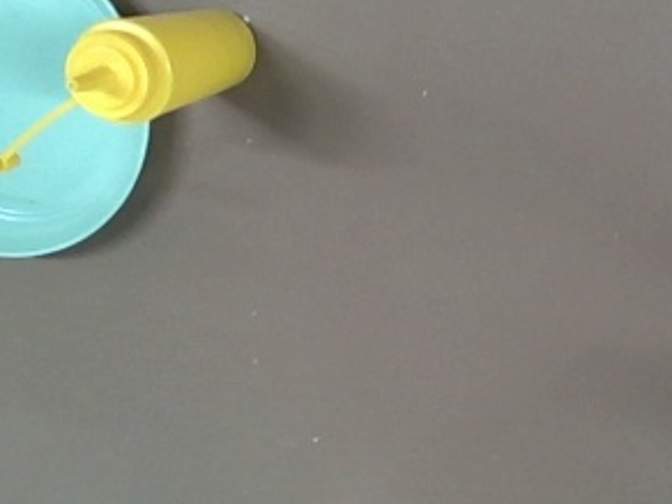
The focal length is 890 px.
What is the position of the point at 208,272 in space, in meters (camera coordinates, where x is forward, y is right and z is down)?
(0.590, -0.080, 0.013)

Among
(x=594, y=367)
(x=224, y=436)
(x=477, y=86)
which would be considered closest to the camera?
(x=477, y=86)

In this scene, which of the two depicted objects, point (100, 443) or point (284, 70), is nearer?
point (284, 70)

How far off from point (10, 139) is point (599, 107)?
364mm

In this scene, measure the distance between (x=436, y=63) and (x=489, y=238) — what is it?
11.2 cm

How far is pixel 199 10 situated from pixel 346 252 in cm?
16.8

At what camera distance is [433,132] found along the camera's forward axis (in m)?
0.53

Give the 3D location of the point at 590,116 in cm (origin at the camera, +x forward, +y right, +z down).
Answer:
(51.0, 15.0, -8.0)

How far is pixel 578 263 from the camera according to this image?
1.763ft

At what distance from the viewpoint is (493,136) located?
526mm

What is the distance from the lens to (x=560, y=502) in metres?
0.59

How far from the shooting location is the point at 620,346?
0.55 metres

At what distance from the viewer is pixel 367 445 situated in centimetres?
60.4

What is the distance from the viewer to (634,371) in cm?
55.0

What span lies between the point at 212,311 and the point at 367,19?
0.702 feet

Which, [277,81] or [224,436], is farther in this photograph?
[224,436]

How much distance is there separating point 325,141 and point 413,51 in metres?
0.08

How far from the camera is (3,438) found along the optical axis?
657mm

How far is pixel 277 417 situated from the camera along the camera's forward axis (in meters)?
0.61

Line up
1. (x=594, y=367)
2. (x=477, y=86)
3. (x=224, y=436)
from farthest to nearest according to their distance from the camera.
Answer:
(x=224, y=436) > (x=594, y=367) > (x=477, y=86)

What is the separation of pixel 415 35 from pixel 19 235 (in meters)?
0.28

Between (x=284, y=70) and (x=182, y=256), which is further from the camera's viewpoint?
(x=182, y=256)

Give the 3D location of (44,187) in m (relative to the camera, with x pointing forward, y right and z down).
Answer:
(0.588, -0.180, -0.041)
